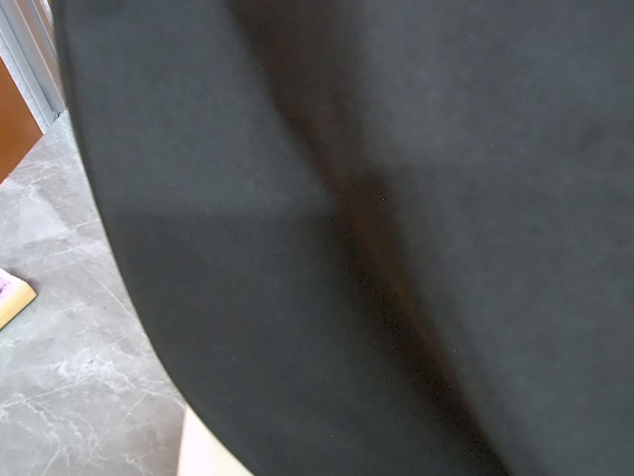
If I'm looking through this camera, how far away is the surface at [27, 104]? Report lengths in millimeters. 418
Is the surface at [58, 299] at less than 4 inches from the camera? no
